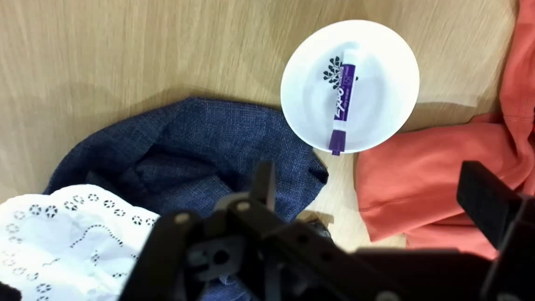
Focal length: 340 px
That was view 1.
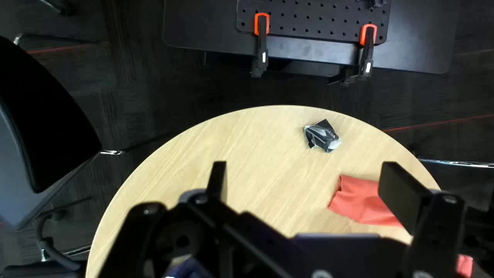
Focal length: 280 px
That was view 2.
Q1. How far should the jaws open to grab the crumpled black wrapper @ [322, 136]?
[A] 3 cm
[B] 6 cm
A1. B

